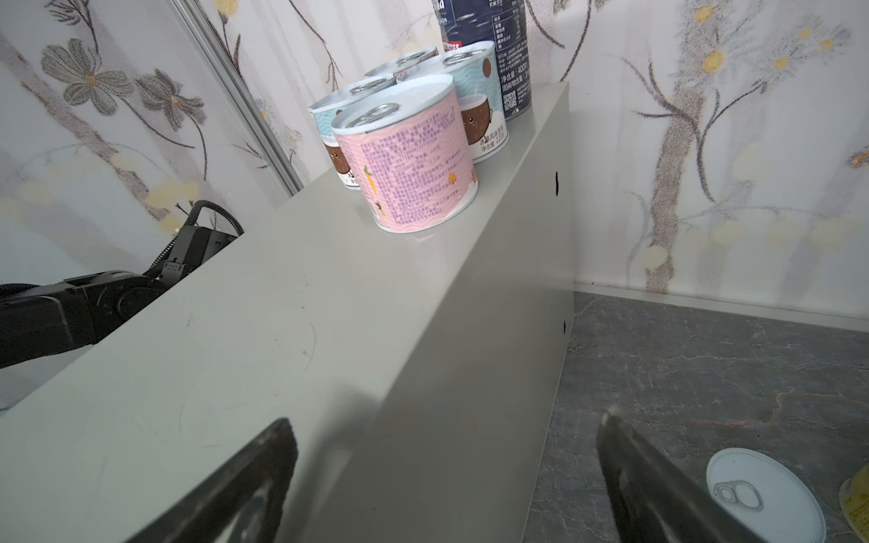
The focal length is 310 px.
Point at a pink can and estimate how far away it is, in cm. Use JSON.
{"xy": [399, 132], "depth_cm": 15.3}
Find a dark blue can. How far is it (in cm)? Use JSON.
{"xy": [475, 21], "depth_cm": 23.6}
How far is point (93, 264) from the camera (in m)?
0.532
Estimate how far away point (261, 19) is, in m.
0.560
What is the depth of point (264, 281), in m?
0.194
